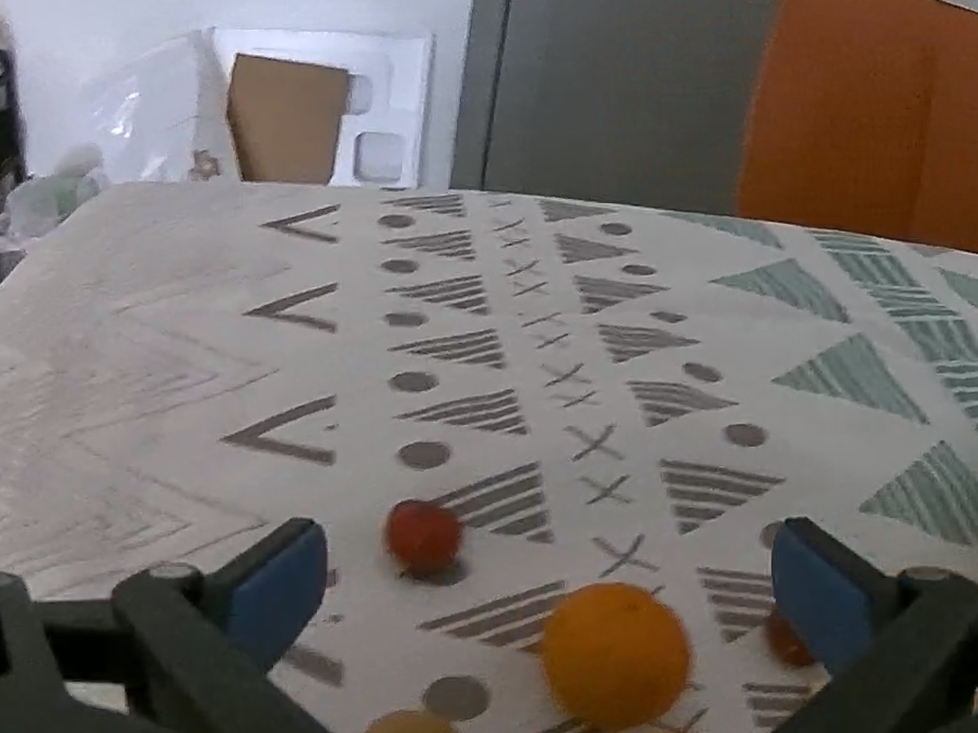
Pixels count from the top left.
**If we keep only the pixel columns to the left of the red fruit at (425, 536)'s center, is the small orange citrus fruit at (613, 646)'s center kept?
(1) yes
(2) no**
2

**If the red fruit at (425, 536) should be pushed toward the small orange citrus fruit at (613, 646), do the fingers go on its right or left side in the camera image?
(1) right
(2) left**
2

**A scanner reads this picture one horizontal line at a time, beginning with the bottom line. Which of the red fruit at (425, 536) or the small orange citrus fruit at (613, 646) does it reach first?
(1) the red fruit
(2) the small orange citrus fruit**
2

